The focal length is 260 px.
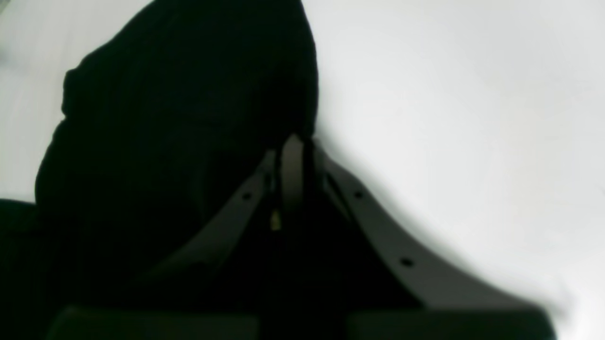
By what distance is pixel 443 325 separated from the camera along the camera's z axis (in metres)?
0.038

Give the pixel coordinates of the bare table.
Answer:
[449,118]
